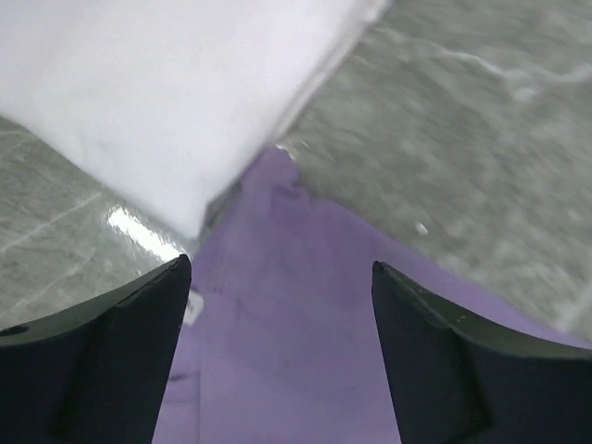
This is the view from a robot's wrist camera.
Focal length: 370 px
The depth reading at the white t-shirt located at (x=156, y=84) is 20.9 centimeters.
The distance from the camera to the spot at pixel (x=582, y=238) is 27.7 centimeters.
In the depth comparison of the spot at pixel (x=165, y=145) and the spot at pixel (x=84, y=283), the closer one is the spot at pixel (x=165, y=145).
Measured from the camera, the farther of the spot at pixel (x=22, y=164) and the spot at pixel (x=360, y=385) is the spot at pixel (x=360, y=385).
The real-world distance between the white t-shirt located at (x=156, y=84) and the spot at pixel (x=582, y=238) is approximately 32.1 centimeters.
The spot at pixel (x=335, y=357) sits 27.1 centimeters from the camera.
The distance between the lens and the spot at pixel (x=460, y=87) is 25.3 centimeters.
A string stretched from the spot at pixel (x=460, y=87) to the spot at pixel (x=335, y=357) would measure 21.4 centimeters.
